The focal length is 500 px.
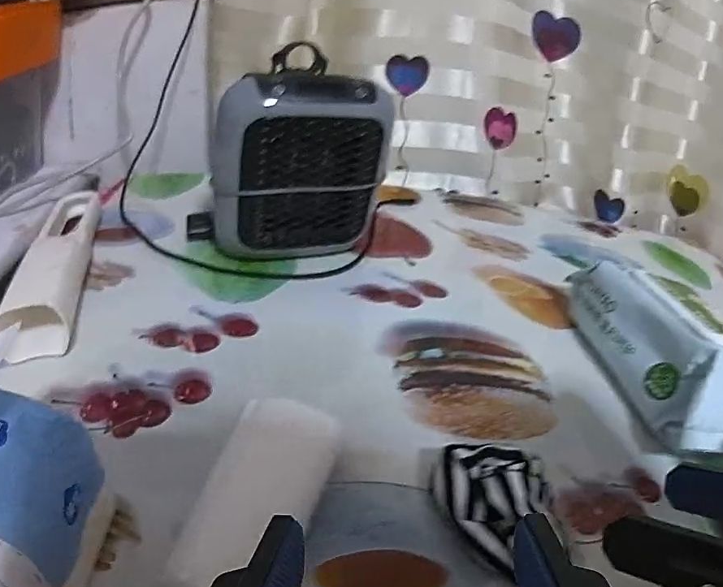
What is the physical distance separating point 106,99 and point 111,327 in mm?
389

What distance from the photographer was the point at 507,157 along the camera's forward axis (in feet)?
1.84

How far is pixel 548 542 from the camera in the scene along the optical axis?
0.303ft

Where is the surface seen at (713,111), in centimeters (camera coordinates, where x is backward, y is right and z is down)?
(-52.3, 45.6, -27.5)

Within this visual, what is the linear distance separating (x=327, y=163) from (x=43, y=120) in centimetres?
44.4

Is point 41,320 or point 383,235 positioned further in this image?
point 383,235

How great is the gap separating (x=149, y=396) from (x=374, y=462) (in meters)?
0.12

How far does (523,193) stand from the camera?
59.9 cm

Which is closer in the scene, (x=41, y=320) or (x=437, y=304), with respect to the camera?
(x=41, y=320)

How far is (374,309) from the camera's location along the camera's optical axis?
32.4cm

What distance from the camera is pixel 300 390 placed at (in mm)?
251

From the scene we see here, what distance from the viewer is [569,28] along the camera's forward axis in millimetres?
506

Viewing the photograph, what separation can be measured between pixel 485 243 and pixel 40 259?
1.186 ft

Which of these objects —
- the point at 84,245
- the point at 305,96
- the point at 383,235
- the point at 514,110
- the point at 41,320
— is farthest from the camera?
the point at 514,110

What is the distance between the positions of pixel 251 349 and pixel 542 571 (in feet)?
0.70

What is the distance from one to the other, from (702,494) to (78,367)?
11.88 inches

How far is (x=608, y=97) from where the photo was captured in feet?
1.74

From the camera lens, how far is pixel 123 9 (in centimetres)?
46.9

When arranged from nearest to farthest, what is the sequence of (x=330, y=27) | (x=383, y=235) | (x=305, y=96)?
(x=305, y=96)
(x=383, y=235)
(x=330, y=27)

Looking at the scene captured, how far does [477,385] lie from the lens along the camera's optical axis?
0.27 metres

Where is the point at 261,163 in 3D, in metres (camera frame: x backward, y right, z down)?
(-0.306, -0.063, -0.083)

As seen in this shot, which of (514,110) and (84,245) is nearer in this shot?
(84,245)

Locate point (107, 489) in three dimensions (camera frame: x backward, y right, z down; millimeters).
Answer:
(-168, -102, 72)
